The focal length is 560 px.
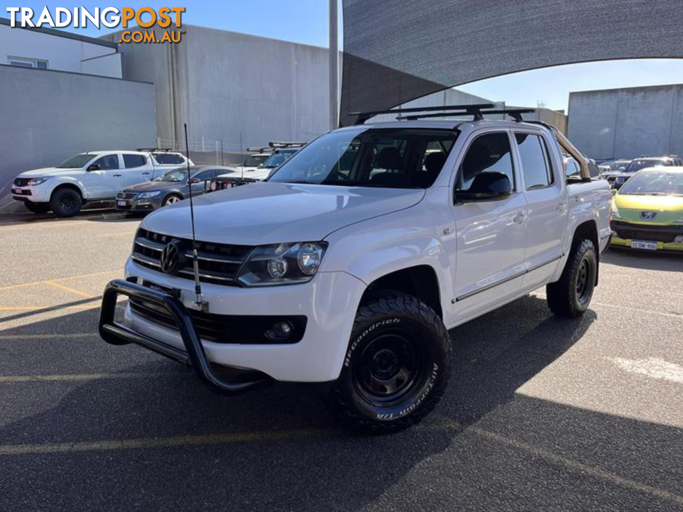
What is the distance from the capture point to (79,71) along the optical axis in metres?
26.1

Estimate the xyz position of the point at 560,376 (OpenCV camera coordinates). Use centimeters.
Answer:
(170, 94, 433)

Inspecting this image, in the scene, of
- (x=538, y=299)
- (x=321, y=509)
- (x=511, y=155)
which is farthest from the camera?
(x=538, y=299)

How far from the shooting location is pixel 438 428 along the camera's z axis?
351 centimetres

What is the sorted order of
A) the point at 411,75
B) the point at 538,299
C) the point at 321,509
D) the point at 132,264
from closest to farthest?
the point at 321,509 < the point at 132,264 < the point at 538,299 < the point at 411,75

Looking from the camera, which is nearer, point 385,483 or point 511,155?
point 385,483

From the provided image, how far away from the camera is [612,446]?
10.9 feet

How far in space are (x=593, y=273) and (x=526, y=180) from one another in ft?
6.26

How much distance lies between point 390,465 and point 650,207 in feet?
28.1

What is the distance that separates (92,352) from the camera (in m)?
4.79

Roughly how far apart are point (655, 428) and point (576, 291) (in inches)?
93.6

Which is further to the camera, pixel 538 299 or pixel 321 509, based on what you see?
pixel 538 299

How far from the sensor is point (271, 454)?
320cm

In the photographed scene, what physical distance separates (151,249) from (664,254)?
9.49 meters

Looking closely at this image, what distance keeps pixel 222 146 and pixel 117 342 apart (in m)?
25.0

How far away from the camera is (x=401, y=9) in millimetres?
9656

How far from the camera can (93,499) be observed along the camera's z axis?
109 inches

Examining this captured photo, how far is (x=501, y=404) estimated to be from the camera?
3844 mm

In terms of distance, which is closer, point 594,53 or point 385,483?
point 385,483

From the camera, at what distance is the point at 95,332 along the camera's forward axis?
17.4 ft

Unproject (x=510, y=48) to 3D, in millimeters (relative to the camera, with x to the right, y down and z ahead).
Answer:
(2698, -3320, 8927)

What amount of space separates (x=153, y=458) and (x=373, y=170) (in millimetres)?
2485

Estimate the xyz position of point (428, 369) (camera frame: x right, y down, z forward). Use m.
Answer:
(0.54, 0.71, 3.47)
